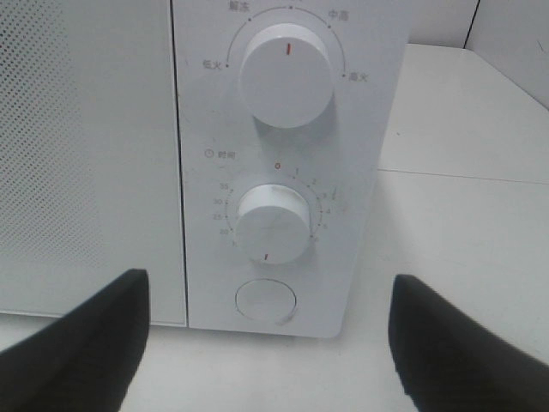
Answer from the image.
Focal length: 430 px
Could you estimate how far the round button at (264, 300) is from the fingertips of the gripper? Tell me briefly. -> The straight-line distance between the gripper tips and the round button at (264, 300) is 5.2 inches.
